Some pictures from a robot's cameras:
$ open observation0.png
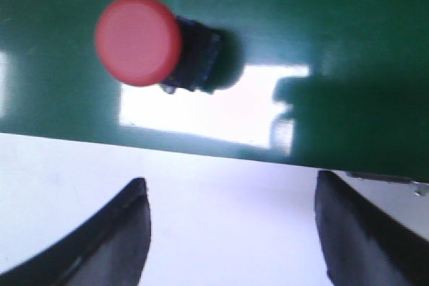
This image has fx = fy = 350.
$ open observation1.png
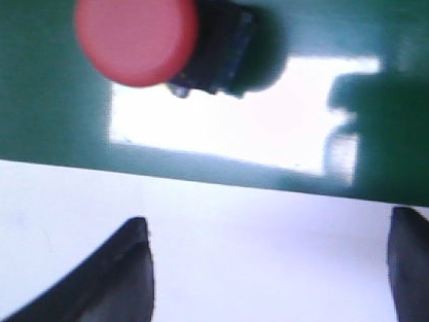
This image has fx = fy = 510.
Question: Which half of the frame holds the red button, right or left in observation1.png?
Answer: left

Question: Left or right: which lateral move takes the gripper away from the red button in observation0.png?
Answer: right

